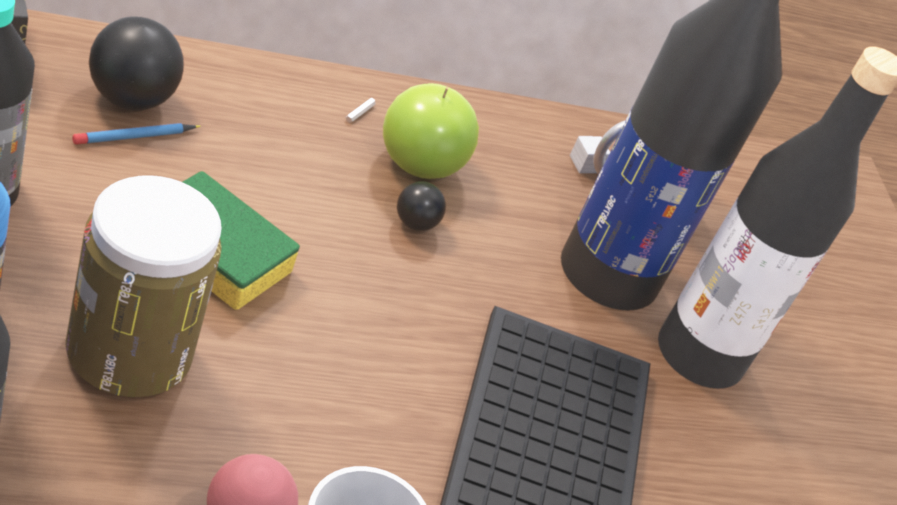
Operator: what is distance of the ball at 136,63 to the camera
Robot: ~110.2 centimetres
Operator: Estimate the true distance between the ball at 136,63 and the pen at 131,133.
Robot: ~5.8 centimetres
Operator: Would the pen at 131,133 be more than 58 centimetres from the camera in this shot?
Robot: yep
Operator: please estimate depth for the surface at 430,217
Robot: ~112.8 centimetres
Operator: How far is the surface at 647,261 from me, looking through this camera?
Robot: ~112.0 centimetres
